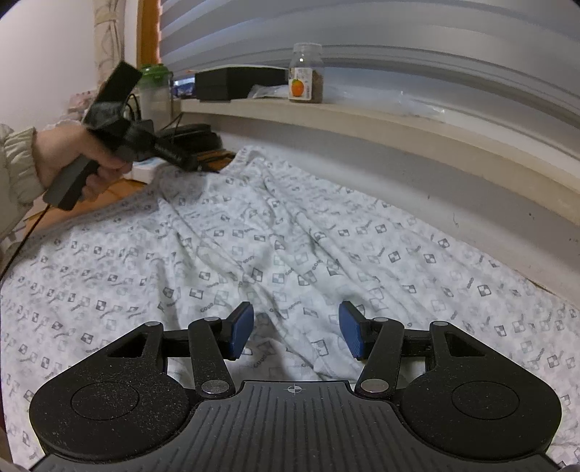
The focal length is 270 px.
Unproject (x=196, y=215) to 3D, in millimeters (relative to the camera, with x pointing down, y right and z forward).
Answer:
(-27, -92, 244)

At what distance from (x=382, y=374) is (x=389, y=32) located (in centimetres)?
38.6

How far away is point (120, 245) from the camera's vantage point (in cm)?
20.5

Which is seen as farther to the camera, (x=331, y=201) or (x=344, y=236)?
(x=331, y=201)

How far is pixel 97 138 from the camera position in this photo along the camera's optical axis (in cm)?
18.5

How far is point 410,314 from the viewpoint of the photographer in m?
0.156

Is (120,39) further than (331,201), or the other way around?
(120,39)

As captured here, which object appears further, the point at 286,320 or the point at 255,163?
the point at 255,163

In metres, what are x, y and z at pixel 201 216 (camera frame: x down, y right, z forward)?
(-0.025, -0.086, 0.243)

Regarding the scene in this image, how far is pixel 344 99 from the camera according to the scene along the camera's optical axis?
1.105 ft

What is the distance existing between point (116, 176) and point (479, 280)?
332 mm

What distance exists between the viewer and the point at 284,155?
1.321 ft

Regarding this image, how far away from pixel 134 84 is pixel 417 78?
1.049 feet

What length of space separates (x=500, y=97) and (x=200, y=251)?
13.70 inches

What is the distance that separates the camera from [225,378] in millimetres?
60

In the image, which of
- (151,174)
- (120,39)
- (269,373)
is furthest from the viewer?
(120,39)

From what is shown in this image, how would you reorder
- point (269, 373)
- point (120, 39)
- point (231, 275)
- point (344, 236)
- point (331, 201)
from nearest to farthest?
point (269, 373)
point (231, 275)
point (344, 236)
point (331, 201)
point (120, 39)

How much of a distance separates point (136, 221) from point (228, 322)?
192 mm

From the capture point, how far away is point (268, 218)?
0.770ft

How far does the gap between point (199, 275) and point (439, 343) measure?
155 millimetres

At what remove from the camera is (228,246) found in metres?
0.204

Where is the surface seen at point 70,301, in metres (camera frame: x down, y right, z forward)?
(0.043, -0.169, 0.151)

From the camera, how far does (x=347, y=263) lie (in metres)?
0.196
